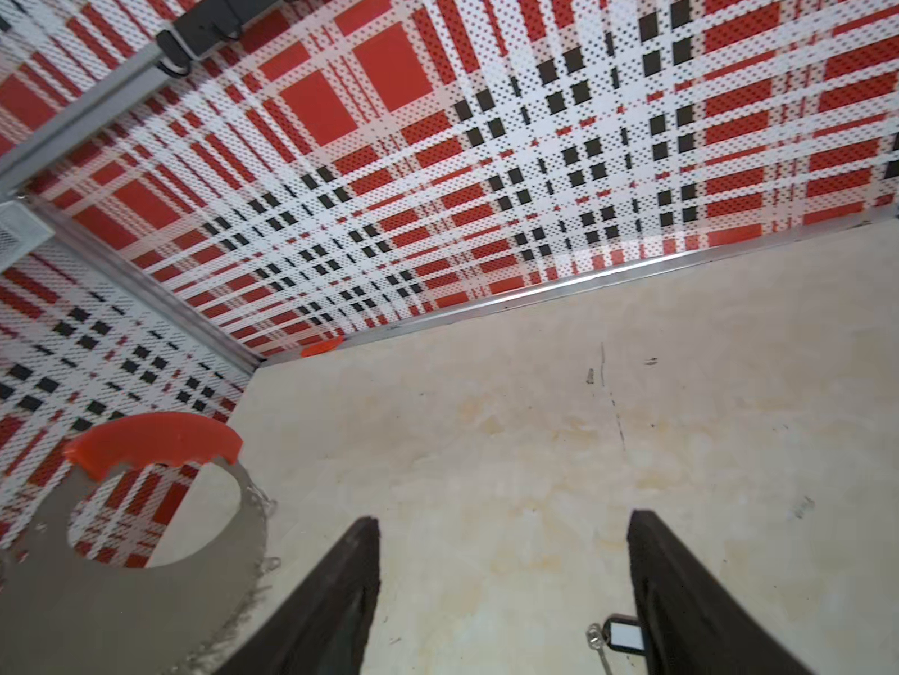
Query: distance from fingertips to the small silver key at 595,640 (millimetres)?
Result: 319 millimetres, roughly.
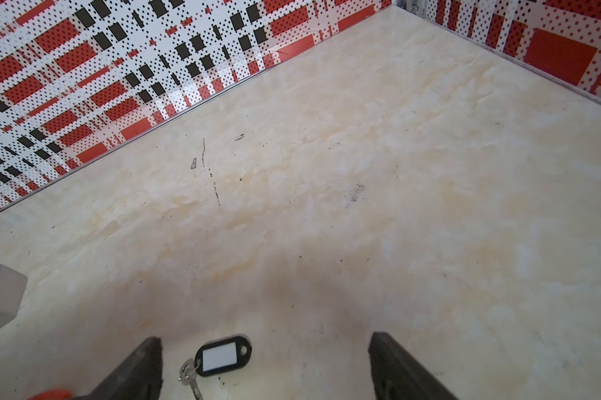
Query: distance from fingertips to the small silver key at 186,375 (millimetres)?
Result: 149 millimetres, roughly.
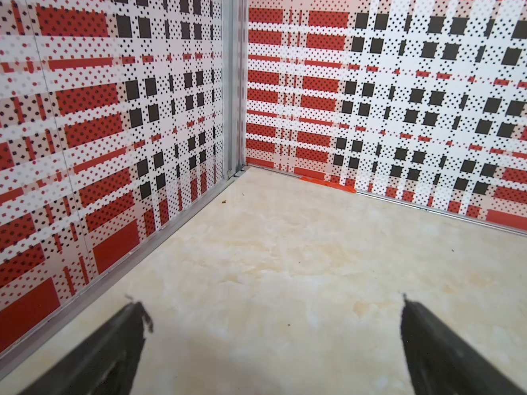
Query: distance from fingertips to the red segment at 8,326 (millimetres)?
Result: 324 millimetres, roughly.
